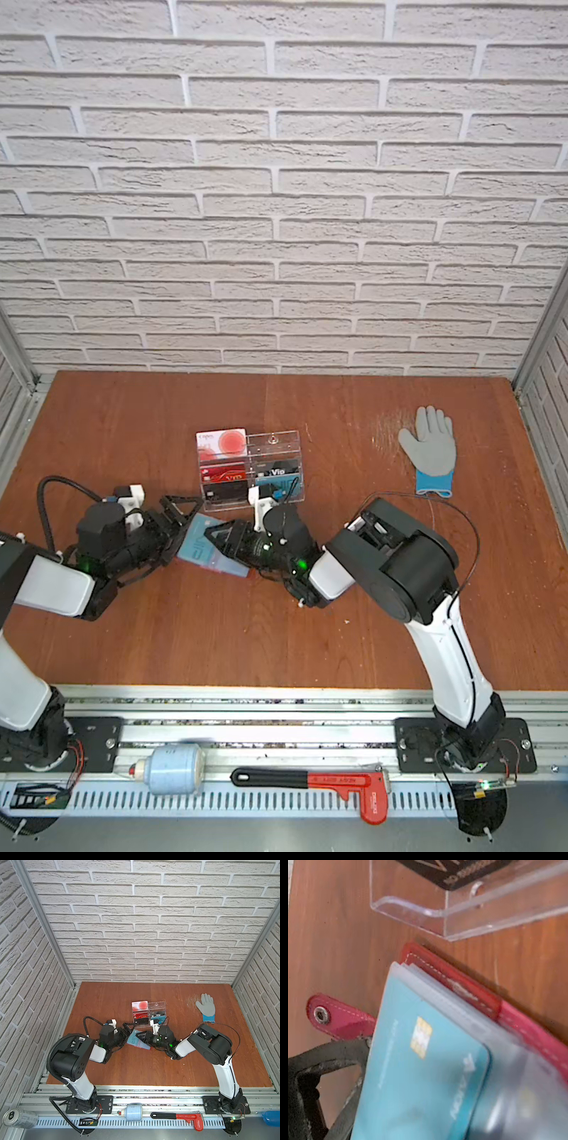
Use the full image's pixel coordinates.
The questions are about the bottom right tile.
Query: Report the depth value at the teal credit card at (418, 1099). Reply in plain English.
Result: The depth is 108mm.
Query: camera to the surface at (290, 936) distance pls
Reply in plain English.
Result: Roughly 419mm from the viewpoint.
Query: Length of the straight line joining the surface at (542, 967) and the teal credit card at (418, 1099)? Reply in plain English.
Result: Roughly 52mm.
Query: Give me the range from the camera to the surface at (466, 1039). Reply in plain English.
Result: Maybe 94mm.
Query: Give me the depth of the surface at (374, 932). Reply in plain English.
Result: Roughly 181mm from the viewpoint.
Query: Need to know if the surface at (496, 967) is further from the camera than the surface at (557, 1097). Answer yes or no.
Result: yes
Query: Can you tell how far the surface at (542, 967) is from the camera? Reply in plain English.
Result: I'd say 89mm.
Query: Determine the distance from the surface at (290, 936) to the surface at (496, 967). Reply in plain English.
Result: Close to 378mm.
